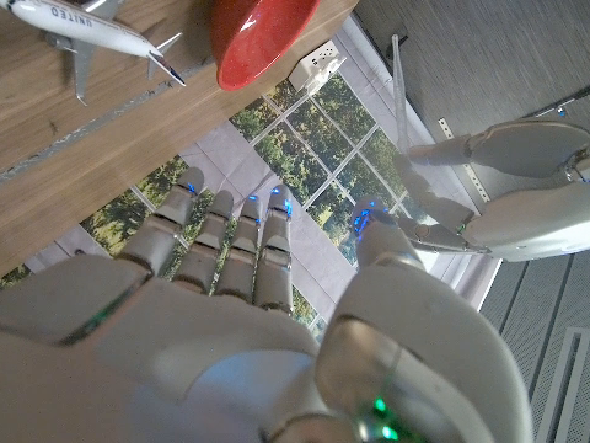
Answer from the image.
Operator: What's the z-distance of pixel column 574, row 293 from the camera?
Robot: about 148.3 centimeters
Operator: What's the z-distance of pixel column 486, row 110 from the camera?
Robot: about 170.3 centimeters
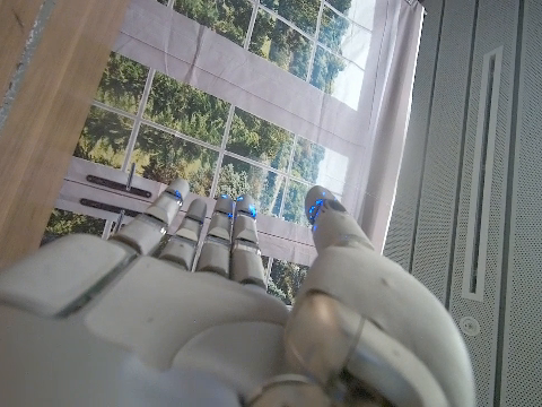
Operator: What's the z-distance of pixel column 478, row 334 from the camera?
Robot: about 111.0 centimeters
Operator: What's the z-distance of pixel column 525, row 123 from the camera?
Robot: about 122.5 centimeters
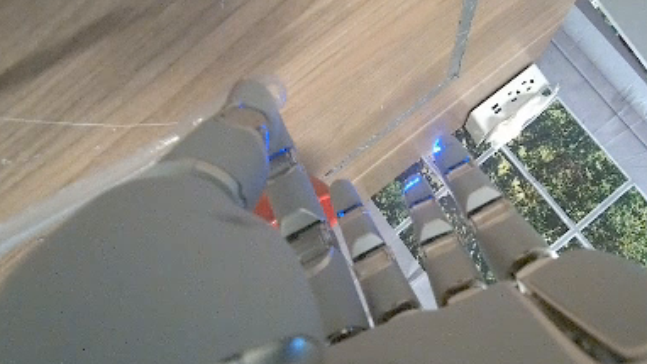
Operator: What's the z-distance of pixel column 327, row 36 from the camera?
Robot: about 24.9 centimeters
Operator: What's the z-distance of pixel column 383, row 5 from the camera?
Robot: about 25.4 centimeters
